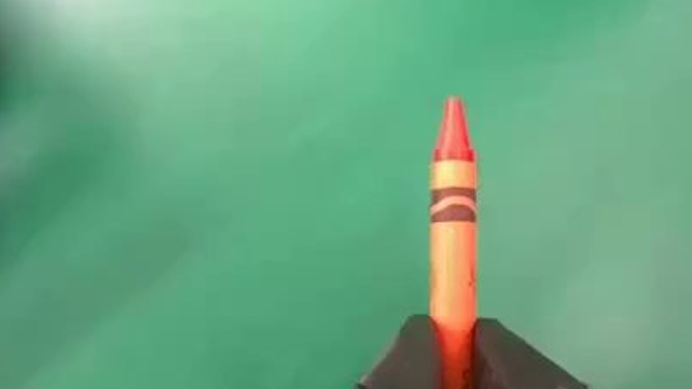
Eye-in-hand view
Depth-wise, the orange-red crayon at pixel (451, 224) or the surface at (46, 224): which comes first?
Should be the orange-red crayon at pixel (451, 224).
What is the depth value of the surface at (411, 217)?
It's about 15.1 cm away.
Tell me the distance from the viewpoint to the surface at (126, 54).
17.4 cm, roughly.
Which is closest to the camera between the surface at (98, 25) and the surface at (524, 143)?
The surface at (524, 143) is the nearer one.
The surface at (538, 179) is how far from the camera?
Roughly 15.1 cm.
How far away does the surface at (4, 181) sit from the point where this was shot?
Close to 16.5 cm.
